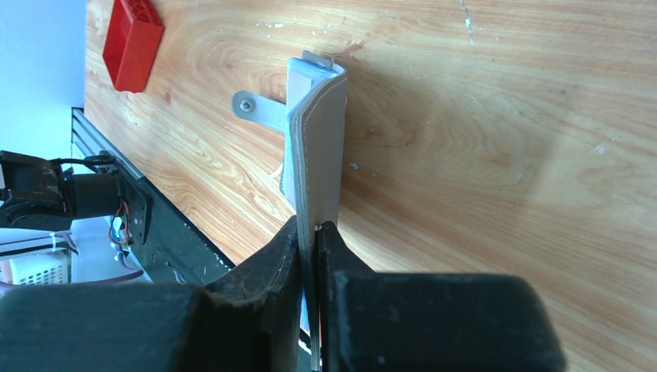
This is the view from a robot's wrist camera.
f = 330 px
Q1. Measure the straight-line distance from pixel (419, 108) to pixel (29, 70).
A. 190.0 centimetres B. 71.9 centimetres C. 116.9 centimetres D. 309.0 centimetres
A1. B. 71.9 centimetres

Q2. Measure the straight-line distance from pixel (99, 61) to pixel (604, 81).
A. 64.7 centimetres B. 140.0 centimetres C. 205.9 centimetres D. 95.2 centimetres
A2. A. 64.7 centimetres

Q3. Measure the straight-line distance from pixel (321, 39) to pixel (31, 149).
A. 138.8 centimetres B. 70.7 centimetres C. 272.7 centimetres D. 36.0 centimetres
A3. B. 70.7 centimetres

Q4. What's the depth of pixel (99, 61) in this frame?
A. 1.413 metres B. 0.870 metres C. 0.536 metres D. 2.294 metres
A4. C. 0.536 metres

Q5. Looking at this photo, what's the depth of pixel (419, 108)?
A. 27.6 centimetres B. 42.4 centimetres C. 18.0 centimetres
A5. C. 18.0 centimetres

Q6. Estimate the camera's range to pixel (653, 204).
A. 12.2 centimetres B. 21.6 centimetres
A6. A. 12.2 centimetres

